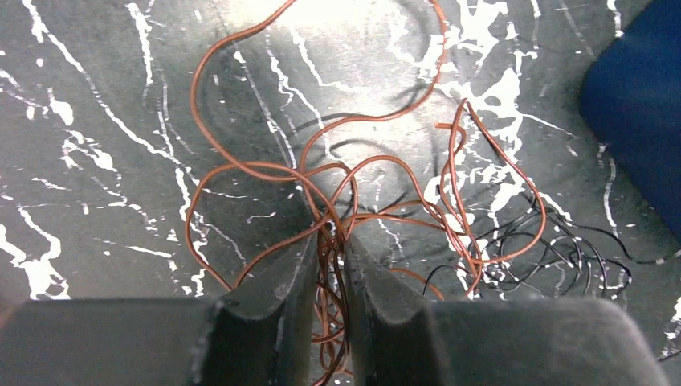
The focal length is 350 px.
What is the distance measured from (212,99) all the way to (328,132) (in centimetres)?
4.9

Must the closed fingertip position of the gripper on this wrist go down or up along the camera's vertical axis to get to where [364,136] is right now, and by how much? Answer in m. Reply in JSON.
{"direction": "up", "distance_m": 0.044}

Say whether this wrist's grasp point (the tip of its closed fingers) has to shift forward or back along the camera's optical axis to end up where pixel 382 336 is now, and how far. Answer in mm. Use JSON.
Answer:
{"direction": "back", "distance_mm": 102}

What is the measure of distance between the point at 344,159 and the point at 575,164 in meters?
0.123

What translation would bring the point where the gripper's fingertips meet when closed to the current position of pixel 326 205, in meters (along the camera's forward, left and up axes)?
(0.013, 0.001, 0.013)

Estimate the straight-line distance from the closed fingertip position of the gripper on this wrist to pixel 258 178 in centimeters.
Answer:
4.0

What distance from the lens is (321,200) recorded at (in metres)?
0.161

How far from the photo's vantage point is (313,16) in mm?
133

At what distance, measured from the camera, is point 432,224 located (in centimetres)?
17.7

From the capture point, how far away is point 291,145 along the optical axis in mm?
150

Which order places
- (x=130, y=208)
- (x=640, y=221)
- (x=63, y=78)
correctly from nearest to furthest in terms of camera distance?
1. (x=63, y=78)
2. (x=130, y=208)
3. (x=640, y=221)

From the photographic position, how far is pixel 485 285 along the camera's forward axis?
0.199 m

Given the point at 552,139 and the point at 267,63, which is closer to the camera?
the point at 267,63

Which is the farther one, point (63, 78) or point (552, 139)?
point (552, 139)

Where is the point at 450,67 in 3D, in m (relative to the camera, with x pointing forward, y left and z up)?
(0.149, -0.050, 0.056)

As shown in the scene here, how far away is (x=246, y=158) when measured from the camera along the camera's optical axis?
14.9cm

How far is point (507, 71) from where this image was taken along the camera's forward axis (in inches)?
6.06

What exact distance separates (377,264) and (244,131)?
0.080 meters

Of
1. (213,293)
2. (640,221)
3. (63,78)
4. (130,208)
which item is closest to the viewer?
(63,78)

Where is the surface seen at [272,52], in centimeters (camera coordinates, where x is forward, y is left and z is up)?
(13.5, 2.4, 5.6)

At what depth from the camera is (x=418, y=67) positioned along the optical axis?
0.147 metres

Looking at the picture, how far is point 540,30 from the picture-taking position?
150 millimetres

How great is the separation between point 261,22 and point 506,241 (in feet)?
0.535

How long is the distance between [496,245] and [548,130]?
0.065 metres

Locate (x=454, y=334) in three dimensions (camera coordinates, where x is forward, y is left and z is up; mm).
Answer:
(32, -11, -13)

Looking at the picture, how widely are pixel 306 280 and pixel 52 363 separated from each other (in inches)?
2.74
